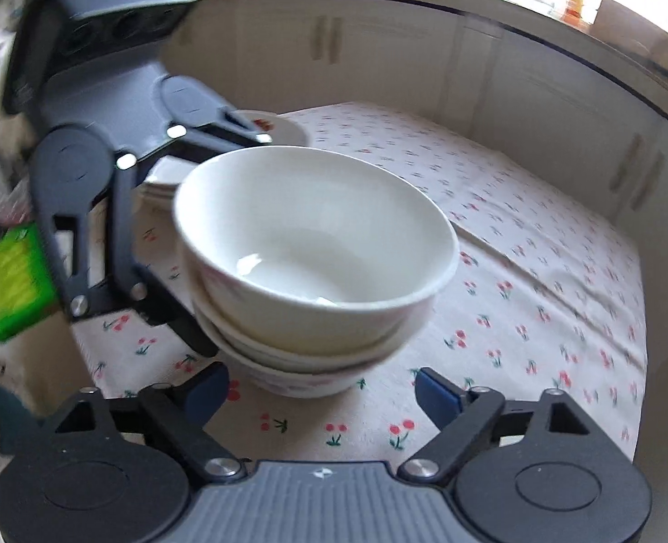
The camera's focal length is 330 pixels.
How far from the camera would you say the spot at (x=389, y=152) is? about 0.41 metres
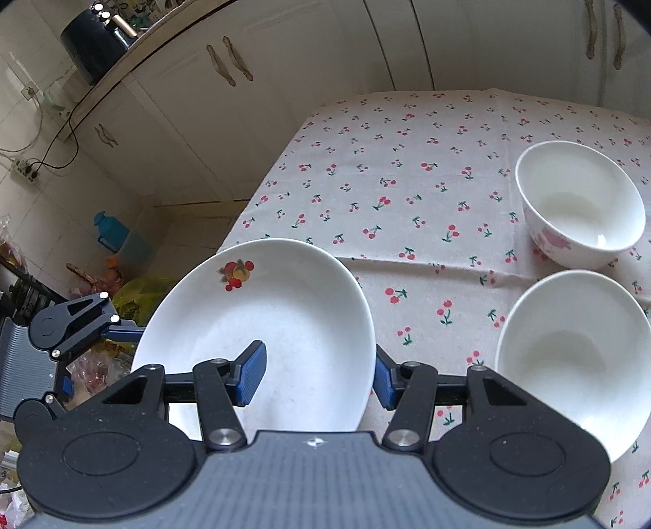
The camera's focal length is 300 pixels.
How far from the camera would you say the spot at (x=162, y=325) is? about 0.18 metres
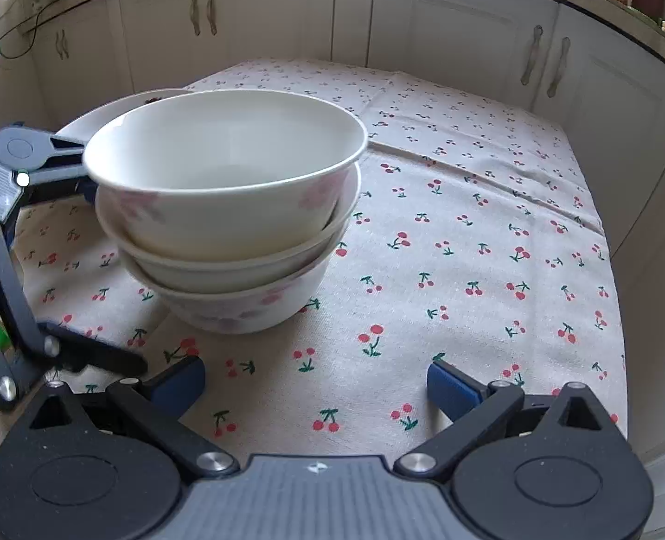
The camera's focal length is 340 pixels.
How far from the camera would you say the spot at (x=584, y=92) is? about 0.50 metres
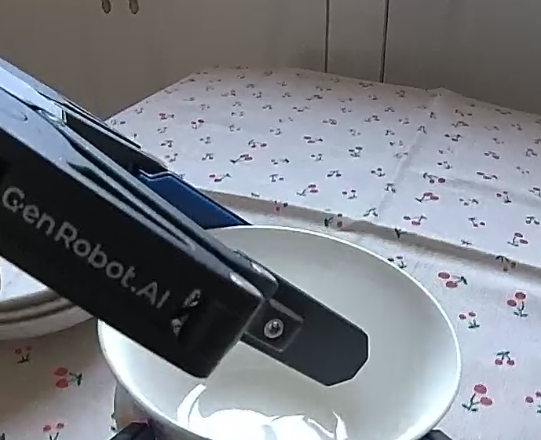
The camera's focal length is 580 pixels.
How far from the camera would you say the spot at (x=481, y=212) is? about 0.39 metres
